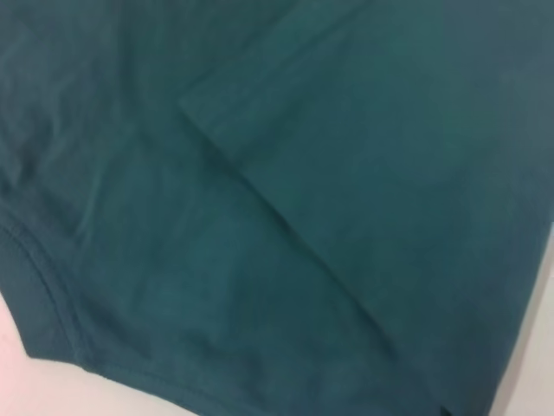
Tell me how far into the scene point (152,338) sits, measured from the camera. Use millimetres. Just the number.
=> 225
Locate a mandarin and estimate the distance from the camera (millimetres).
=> No mandarin in view
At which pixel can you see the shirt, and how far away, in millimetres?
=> (260,224), 230 millimetres
